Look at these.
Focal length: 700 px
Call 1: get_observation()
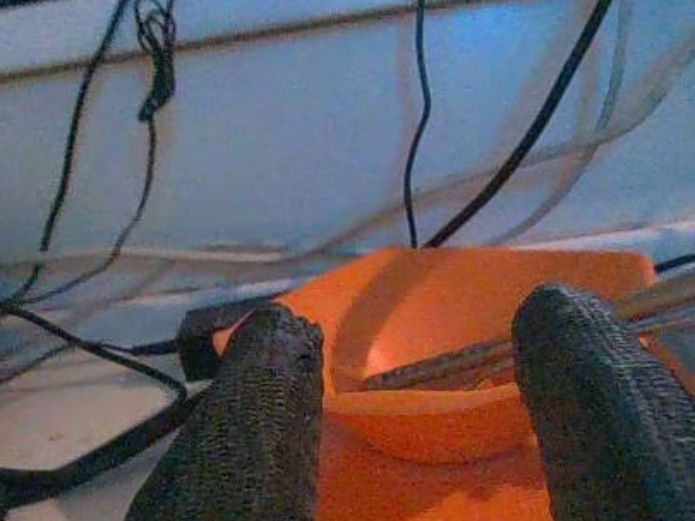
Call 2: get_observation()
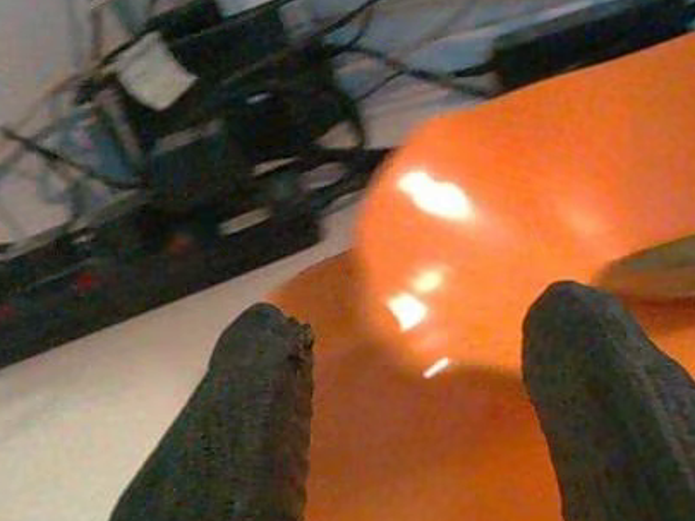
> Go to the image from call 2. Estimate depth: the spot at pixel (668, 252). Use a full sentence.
Measured from the camera, the spot at pixel (668, 252) is 21.0 centimetres away.
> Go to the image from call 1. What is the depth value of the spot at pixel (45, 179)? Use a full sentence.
The camera sees the spot at pixel (45, 179) at a depth of 46.3 centimetres.
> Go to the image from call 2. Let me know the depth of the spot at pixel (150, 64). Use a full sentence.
The spot at pixel (150, 64) appears at a camera distance of 51.1 centimetres.
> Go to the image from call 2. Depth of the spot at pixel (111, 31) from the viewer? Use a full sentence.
Relative to the camera, the spot at pixel (111, 31) sits at a depth of 61.7 centimetres.
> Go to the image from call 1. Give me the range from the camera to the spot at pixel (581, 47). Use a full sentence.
The camera is separated from the spot at pixel (581, 47) by 35.9 centimetres.
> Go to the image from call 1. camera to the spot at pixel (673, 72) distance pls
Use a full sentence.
Measured from the camera, the spot at pixel (673, 72) is 40.8 centimetres away.
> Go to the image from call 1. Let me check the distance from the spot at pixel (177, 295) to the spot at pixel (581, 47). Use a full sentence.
The distance from the spot at pixel (177, 295) to the spot at pixel (581, 47) is 29.5 centimetres.
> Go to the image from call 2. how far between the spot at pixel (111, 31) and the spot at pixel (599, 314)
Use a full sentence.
The distance separating the spot at pixel (111, 31) and the spot at pixel (599, 314) is roughly 61.7 centimetres.
